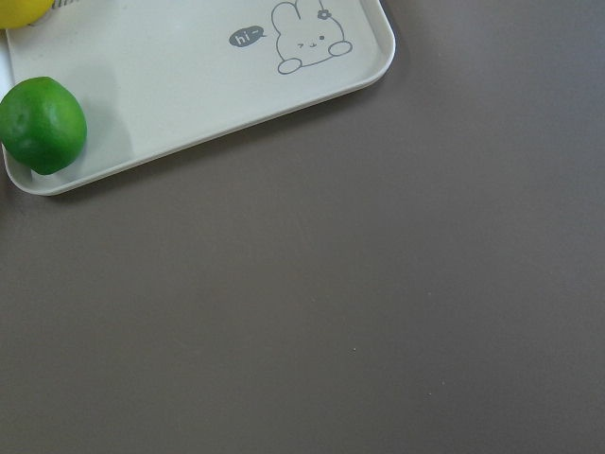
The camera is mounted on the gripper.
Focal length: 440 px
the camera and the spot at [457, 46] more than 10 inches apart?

yes

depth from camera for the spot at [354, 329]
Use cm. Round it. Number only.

30

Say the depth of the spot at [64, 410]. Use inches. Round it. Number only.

12

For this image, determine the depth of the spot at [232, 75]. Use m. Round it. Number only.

0.34

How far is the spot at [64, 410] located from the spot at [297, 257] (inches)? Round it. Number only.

8

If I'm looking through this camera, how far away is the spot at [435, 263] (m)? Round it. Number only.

0.30

